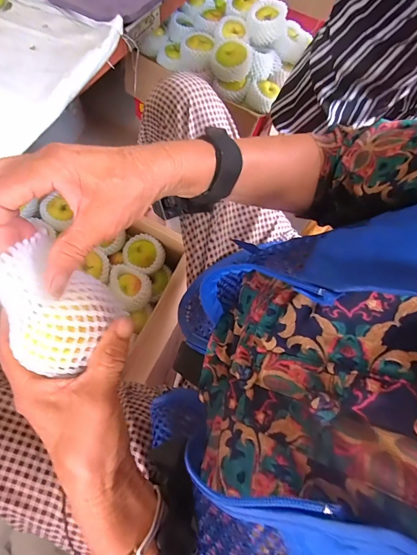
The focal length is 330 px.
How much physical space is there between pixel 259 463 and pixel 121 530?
0.349ft

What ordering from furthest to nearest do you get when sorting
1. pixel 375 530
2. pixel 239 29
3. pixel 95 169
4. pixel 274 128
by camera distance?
pixel 239 29
pixel 274 128
pixel 95 169
pixel 375 530

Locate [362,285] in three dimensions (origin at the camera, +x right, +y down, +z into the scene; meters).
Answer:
(0.073, 0.001, 0.175)

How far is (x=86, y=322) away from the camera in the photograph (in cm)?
23.0

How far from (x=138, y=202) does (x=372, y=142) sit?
0.684ft

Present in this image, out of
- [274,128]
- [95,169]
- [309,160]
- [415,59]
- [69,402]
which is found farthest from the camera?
[274,128]

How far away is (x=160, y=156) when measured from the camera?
0.760 ft

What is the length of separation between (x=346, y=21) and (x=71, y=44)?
43.3 centimetres

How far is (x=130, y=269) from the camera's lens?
1.992 ft

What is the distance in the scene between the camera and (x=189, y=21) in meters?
0.68

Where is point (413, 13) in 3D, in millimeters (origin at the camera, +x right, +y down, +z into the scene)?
(260, -345, 409)

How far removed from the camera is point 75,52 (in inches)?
18.08

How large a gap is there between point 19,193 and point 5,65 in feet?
1.48

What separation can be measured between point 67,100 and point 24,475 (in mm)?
476

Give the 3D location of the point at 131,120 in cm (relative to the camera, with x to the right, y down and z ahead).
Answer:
(-23.6, -48.4, 89.8)

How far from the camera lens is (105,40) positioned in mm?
447

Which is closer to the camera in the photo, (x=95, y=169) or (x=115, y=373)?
(x=95, y=169)

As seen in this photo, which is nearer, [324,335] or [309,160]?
[324,335]

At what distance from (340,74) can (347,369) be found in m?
0.50

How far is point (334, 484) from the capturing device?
18.1cm

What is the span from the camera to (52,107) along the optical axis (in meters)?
0.43

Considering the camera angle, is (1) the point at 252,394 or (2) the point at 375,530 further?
(1) the point at 252,394

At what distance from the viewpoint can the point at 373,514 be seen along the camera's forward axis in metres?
0.16
